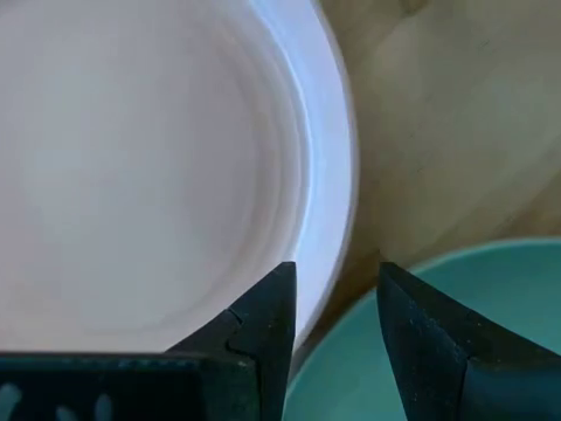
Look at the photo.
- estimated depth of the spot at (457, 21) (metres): 0.126
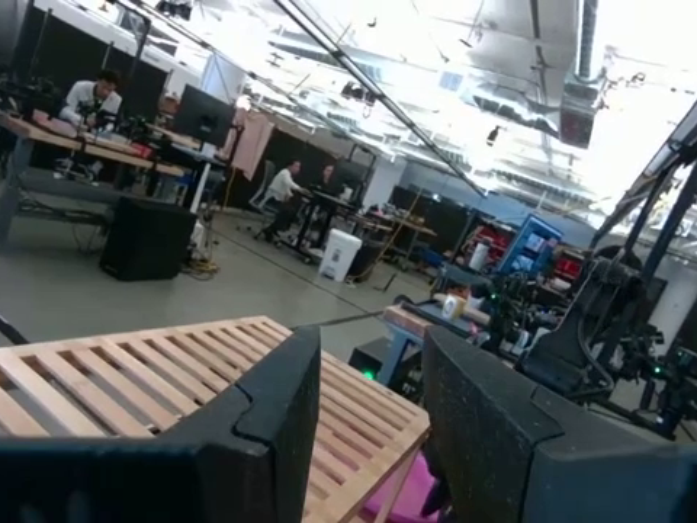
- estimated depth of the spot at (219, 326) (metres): 0.532
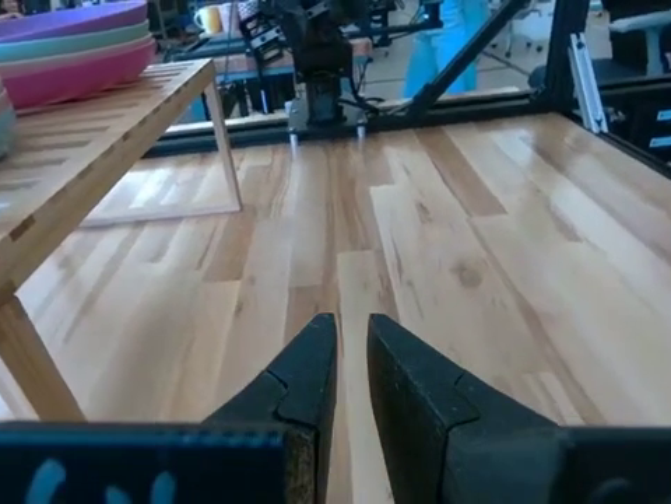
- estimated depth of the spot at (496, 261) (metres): 0.402
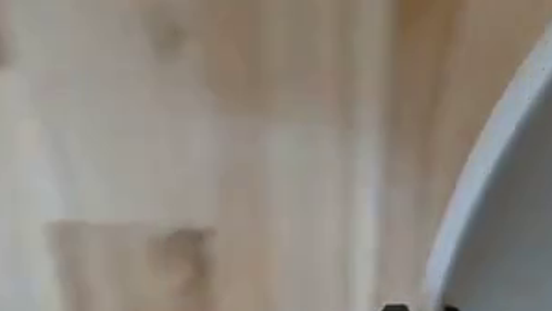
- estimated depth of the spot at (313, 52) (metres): 0.140
